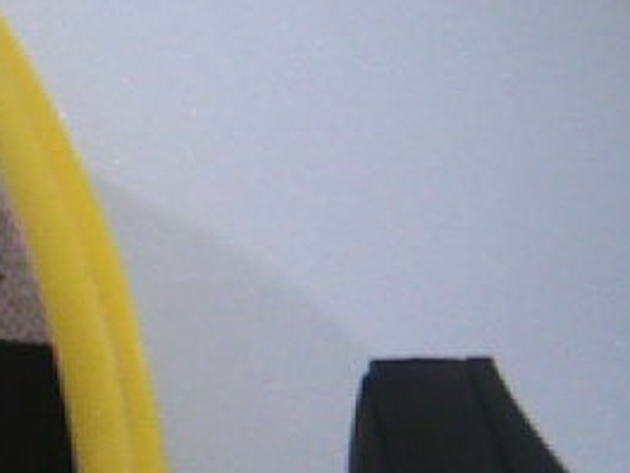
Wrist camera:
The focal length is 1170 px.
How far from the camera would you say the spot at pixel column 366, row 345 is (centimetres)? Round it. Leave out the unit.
23
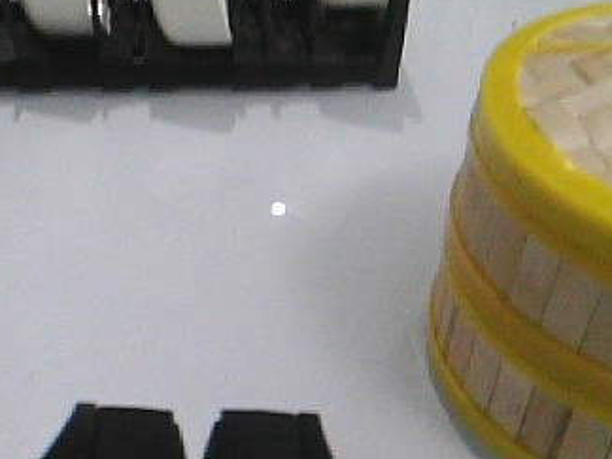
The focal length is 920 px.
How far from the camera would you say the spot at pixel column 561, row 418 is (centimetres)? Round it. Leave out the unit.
40
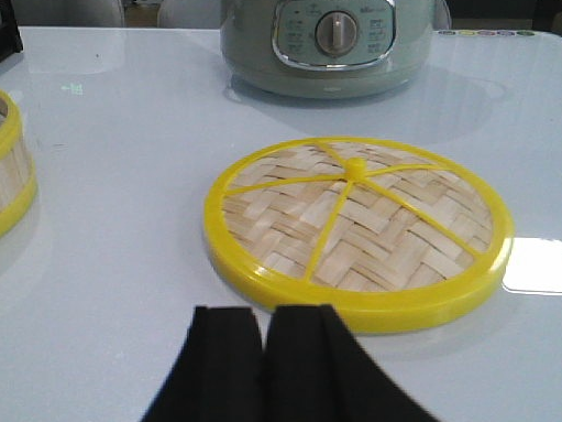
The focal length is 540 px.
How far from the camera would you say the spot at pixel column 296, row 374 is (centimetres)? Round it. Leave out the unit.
9
